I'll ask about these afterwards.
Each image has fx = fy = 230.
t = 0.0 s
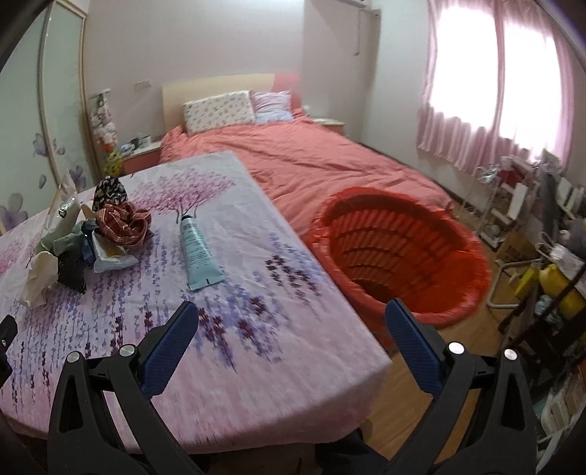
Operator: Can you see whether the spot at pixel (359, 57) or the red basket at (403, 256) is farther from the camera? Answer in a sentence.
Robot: Looking at the spot at pixel (359, 57) and the red basket at (403, 256), the one further back is the spot at pixel (359, 57).
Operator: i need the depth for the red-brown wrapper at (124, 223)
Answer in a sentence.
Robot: The red-brown wrapper at (124, 223) appears at a camera distance of 0.2 metres.
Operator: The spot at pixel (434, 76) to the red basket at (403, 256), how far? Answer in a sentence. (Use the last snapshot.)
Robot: The Euclidean distance from the spot at pixel (434, 76) to the red basket at (403, 256) measures 2.5 metres.
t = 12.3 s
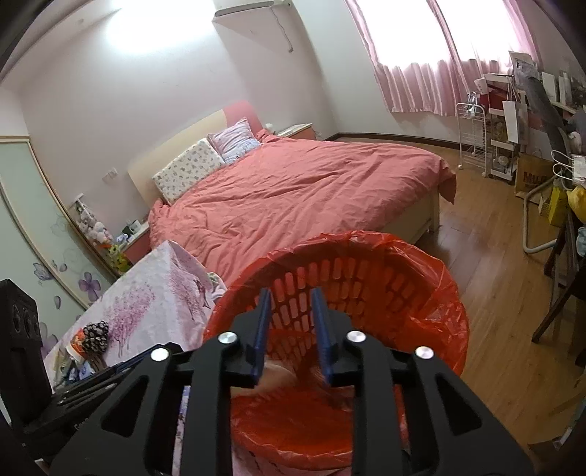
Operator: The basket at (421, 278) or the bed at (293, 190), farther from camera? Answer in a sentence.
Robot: Checking the basket at (421, 278) against the bed at (293, 190), the farther from the camera turns out to be the bed.
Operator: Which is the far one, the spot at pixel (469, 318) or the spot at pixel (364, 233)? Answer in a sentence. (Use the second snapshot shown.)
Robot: Ranking the spot at pixel (469, 318) and the spot at pixel (364, 233) by depth, the farther comes out as the spot at pixel (469, 318).
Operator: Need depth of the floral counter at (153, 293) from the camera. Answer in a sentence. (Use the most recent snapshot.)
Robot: The distance between the lens and the floral counter at (153, 293) is 0.3 metres.
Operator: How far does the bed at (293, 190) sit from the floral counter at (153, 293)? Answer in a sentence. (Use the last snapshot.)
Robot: From the floral counter at (153, 293) to the bed at (293, 190) it is 0.8 metres.
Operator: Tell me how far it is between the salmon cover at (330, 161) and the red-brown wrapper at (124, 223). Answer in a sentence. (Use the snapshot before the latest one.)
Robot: In the real scene, the salmon cover at (330, 161) and the red-brown wrapper at (124, 223) are separated by 1.2 metres, point to point.
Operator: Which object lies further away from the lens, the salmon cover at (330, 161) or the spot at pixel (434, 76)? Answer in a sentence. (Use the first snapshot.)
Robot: Comparing the salmon cover at (330, 161) with the spot at pixel (434, 76), the object at greater depth is the spot at pixel (434, 76).
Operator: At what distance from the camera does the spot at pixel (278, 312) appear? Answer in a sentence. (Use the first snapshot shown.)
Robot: The spot at pixel (278, 312) appears at a camera distance of 0.2 metres.
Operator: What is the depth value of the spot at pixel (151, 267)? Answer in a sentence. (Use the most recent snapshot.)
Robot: The spot at pixel (151, 267) sits 0.4 metres from the camera.
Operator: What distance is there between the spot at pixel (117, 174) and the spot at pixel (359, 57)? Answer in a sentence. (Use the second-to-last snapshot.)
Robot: Taking depth into account, the spot at pixel (117, 174) and the spot at pixel (359, 57) are 3.2 metres apart.
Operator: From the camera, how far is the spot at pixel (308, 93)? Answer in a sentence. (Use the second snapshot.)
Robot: The z-distance from the camera to the spot at pixel (308, 93) is 2.5 metres.
